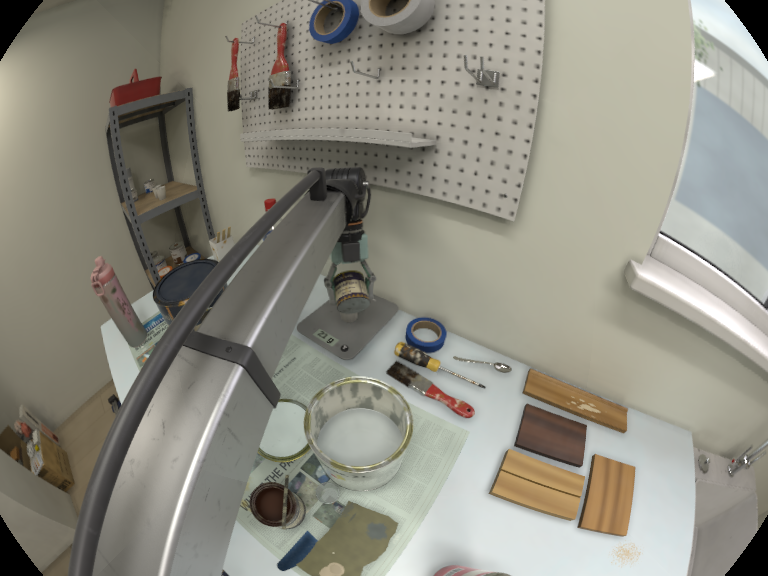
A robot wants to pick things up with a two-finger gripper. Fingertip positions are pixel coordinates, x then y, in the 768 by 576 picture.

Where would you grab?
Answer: [[422, 401], [437, 382]]

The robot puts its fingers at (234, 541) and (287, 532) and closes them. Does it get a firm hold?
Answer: No

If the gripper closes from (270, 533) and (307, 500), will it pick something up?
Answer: Yes

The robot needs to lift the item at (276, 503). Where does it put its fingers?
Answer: [[268, 480], [303, 524]]

